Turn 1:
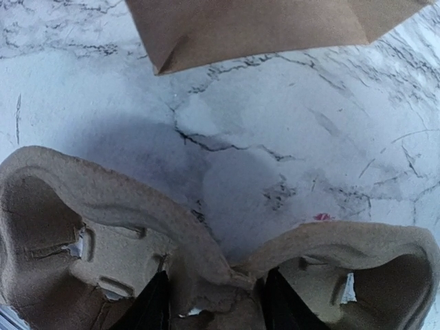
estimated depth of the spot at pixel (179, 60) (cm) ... 9.8
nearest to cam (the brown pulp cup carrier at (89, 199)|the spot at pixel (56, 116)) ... brown pulp cup carrier at (89, 199)
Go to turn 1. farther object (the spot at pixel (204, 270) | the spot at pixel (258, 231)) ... spot at pixel (258, 231)
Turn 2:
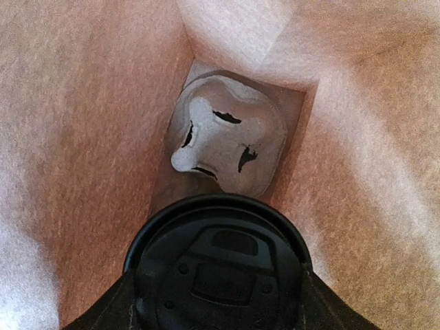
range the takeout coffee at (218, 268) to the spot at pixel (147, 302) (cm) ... 3.0
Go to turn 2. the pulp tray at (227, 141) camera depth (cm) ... 17.3
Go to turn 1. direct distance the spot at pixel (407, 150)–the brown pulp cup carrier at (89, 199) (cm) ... 15.8
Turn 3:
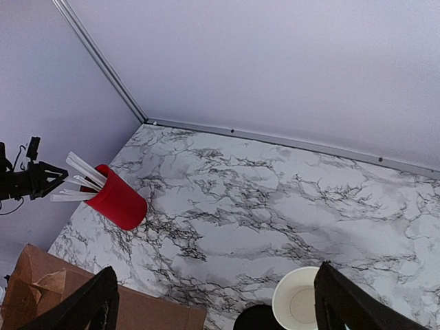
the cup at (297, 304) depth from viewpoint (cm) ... 30.5
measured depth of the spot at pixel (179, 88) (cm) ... 67.4
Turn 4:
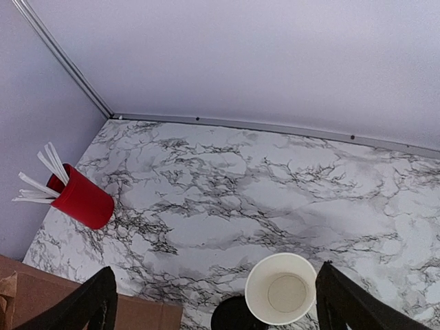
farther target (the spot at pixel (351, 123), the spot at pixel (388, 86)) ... spot at pixel (351, 123)
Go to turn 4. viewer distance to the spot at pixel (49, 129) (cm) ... 69.5
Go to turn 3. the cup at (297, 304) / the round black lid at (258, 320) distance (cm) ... 6.8
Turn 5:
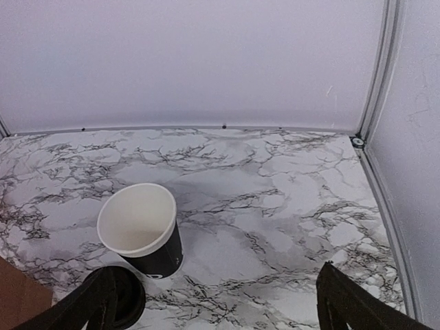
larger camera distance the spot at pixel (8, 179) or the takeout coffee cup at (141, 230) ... spot at pixel (8, 179)
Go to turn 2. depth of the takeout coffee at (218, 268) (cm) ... 8.1
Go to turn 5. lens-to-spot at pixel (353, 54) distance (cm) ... 39.5
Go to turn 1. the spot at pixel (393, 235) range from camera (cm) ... 6.2
